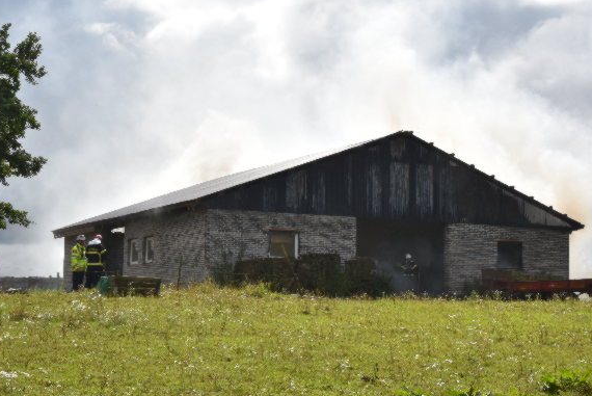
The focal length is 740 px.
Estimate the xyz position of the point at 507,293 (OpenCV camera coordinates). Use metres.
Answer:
(8.20, 3.71, 28.51)

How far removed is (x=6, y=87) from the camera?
123ft

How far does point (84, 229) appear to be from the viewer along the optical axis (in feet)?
141

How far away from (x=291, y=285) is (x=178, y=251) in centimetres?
778

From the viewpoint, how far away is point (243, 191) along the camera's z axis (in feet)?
99.5

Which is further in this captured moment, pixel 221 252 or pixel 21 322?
pixel 221 252

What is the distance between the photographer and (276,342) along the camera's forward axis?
13.4m

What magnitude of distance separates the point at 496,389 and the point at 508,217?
26632mm

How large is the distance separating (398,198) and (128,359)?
22376mm

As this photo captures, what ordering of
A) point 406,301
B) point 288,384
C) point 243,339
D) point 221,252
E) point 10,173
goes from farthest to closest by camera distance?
1. point 10,173
2. point 221,252
3. point 406,301
4. point 243,339
5. point 288,384

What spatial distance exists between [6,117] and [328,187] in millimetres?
16386

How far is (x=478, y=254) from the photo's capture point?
3472 cm

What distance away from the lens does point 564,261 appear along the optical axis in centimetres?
3680

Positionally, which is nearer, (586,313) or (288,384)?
(288,384)

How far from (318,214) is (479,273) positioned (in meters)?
8.81

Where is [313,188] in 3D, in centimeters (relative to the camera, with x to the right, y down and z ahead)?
(73, -40, 3152)

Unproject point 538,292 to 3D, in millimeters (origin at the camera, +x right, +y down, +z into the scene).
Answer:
(9082, 3542, 27481)

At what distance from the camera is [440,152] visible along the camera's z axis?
34028 millimetres

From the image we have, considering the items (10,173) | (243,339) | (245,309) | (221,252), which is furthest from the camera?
(10,173)

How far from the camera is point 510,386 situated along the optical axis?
10.2m

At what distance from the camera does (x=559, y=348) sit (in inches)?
515

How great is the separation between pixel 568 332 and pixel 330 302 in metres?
7.84

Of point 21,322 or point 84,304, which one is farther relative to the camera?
point 84,304
